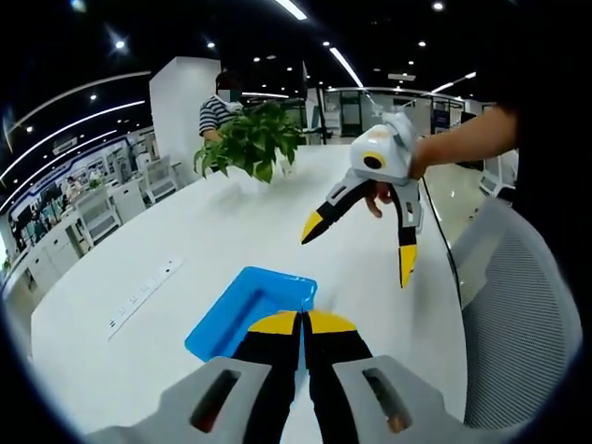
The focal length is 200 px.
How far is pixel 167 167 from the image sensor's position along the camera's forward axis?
2294mm

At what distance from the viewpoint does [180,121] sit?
240.3 centimetres

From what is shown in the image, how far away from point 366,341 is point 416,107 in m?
6.35

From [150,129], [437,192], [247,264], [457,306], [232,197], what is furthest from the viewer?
[150,129]

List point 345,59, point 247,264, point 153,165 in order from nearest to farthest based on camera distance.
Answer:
point 247,264, point 153,165, point 345,59

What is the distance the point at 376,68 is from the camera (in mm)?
3685

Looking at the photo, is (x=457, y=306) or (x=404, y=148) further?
(x=457, y=306)

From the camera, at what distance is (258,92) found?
4552 millimetres

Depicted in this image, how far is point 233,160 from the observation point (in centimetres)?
59.4

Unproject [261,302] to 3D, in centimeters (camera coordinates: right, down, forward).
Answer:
(-5.7, 13.1, 30.0)

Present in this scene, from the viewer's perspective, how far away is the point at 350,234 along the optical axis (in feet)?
1.45

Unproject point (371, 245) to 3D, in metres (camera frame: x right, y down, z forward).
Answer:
(0.161, 0.050, 0.398)

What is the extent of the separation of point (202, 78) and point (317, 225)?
3.67 m

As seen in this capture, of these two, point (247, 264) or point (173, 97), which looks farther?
point (173, 97)

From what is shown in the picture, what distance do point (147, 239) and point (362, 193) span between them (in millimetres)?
659

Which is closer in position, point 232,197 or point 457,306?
point 457,306

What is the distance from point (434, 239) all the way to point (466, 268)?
112 millimetres

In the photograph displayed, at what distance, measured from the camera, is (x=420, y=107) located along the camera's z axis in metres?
4.21

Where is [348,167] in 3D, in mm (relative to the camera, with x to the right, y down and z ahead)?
(263, -273, 945)

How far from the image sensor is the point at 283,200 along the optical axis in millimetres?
657

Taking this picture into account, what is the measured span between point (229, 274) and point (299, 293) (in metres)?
0.16

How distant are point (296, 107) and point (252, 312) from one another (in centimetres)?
549.9

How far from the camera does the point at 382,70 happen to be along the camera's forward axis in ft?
12.18
